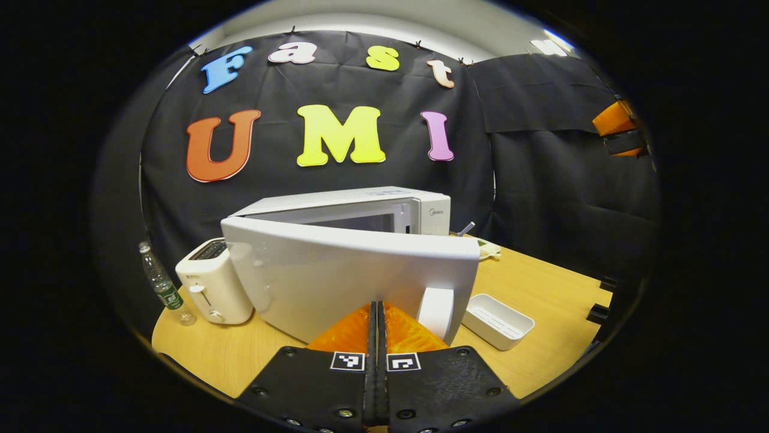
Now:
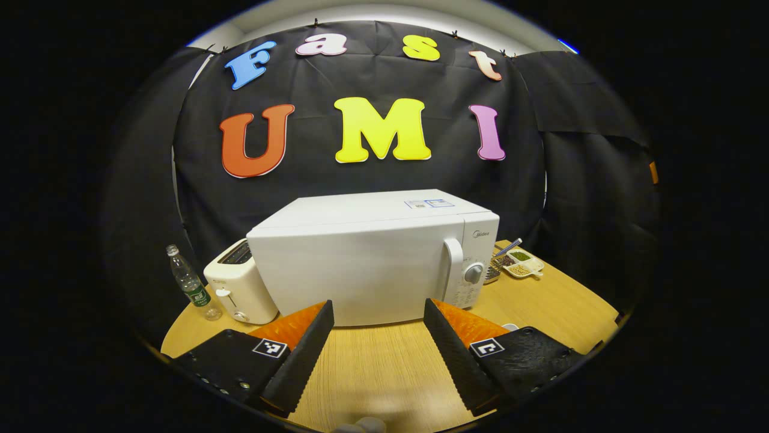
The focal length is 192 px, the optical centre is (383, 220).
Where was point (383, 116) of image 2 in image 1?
[342, 123]
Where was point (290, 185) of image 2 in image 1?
[252, 189]
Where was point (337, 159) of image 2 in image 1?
[299, 162]
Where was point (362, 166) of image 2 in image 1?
[322, 169]
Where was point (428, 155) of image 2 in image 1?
[382, 158]
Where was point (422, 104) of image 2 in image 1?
[378, 112]
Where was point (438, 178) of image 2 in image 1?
[392, 178]
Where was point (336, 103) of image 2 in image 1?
[299, 110]
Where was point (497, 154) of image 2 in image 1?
[446, 155]
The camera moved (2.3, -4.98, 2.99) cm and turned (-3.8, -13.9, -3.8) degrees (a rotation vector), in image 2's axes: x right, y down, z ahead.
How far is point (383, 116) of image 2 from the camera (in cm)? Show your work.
Same point in image 1: (342, 123)
Lens distortion: too large to triangulate
Estimated depth: about 59.1 cm
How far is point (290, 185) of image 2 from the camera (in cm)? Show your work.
Same point in image 1: (252, 189)
Lens distortion: too large to triangulate
Estimated depth: about 57.3 cm
